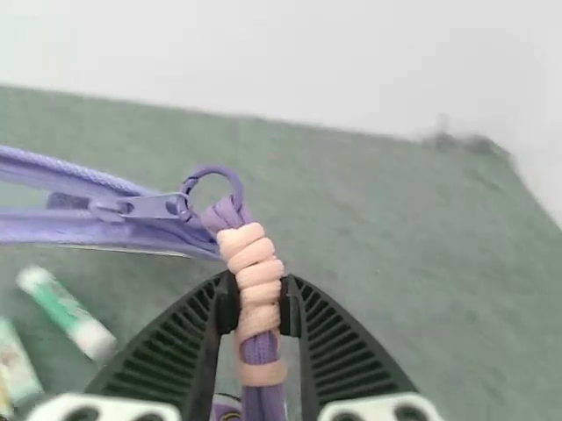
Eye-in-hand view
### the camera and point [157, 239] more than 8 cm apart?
Yes.

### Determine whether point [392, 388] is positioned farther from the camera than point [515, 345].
No.

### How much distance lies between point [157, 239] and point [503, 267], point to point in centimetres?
40.6 cm.

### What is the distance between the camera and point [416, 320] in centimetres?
36.4 cm.

